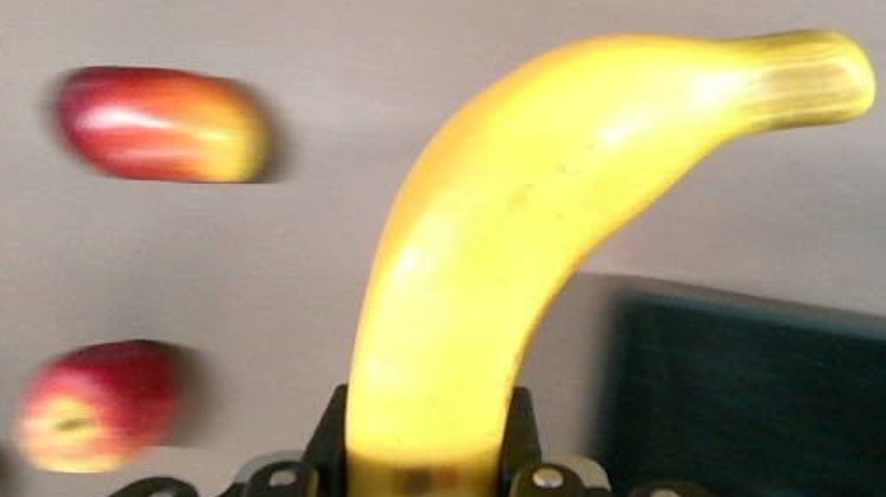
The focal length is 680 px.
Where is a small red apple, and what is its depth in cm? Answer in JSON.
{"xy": [100, 403], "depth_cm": 36.4}
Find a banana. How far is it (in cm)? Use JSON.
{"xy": [575, 140], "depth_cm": 12.6}
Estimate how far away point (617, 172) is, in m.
0.127
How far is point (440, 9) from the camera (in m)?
0.389
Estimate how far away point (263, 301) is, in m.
0.413
